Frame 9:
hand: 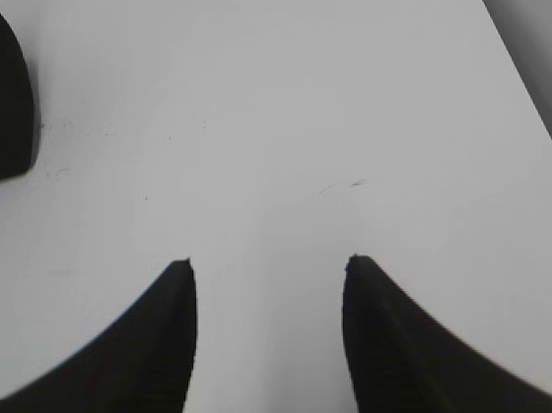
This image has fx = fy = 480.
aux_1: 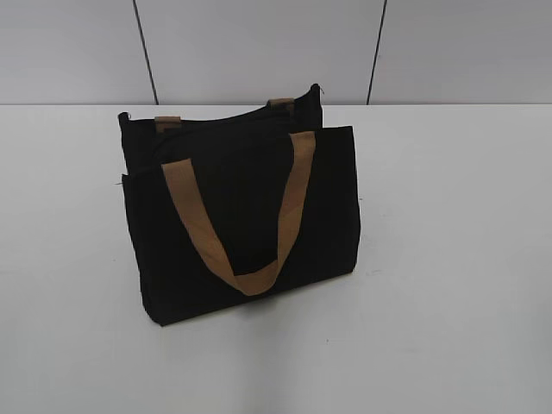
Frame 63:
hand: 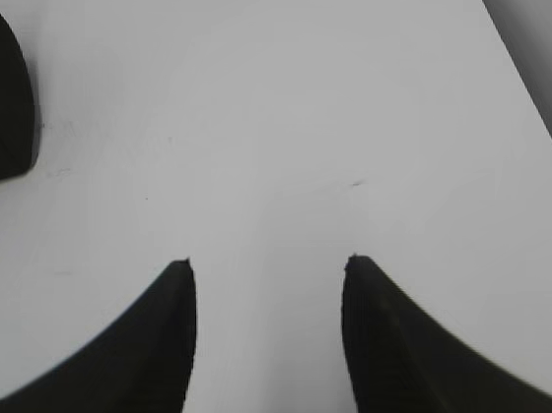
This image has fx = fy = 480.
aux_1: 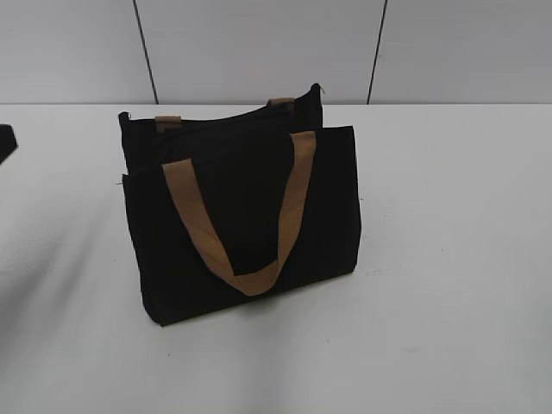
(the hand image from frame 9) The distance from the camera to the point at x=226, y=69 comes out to 47 cm.
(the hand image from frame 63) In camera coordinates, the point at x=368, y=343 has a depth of 10 cm.
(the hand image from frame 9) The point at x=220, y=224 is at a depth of 38 cm.
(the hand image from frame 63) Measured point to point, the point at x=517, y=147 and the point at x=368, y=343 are 38 cm apart.
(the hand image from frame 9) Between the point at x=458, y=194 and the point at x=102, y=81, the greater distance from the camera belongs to the point at x=102, y=81.
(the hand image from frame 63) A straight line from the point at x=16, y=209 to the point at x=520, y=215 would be 40 cm long.
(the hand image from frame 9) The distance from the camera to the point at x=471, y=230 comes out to 38 cm.
